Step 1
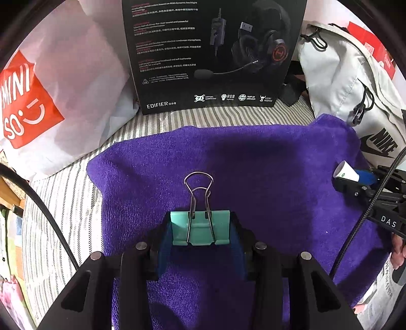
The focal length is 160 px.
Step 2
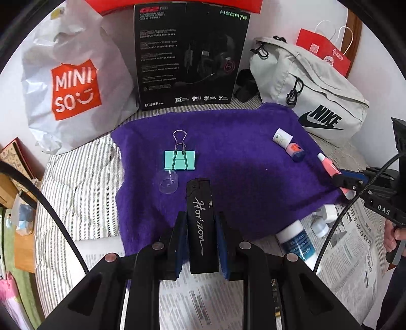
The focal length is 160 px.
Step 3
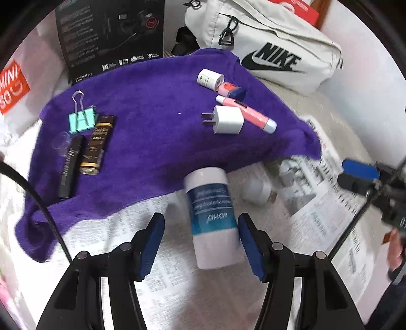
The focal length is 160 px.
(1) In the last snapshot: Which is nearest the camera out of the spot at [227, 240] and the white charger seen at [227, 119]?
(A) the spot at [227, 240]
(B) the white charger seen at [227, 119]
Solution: (A) the spot at [227, 240]
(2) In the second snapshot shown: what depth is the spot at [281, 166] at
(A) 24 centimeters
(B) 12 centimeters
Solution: (A) 24 centimeters
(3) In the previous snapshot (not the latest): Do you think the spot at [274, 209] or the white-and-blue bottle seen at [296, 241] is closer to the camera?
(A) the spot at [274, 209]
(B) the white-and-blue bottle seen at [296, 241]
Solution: (B) the white-and-blue bottle seen at [296, 241]
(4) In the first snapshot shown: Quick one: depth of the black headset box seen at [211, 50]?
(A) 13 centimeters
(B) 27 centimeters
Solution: (A) 13 centimeters
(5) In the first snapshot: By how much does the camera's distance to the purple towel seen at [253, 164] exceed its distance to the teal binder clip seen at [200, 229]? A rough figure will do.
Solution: 5 centimeters.
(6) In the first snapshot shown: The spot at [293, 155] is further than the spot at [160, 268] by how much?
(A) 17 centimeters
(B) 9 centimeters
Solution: (B) 9 centimeters
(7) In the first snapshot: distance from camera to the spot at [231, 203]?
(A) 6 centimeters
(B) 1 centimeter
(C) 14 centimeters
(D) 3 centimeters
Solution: (C) 14 centimeters
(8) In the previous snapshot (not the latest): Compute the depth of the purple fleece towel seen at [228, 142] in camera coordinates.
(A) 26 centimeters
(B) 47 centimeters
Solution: (A) 26 centimeters
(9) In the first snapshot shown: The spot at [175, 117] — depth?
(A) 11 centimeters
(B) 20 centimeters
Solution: (B) 20 centimeters
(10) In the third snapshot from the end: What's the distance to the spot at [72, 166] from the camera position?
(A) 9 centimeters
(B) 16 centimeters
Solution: (B) 16 centimeters
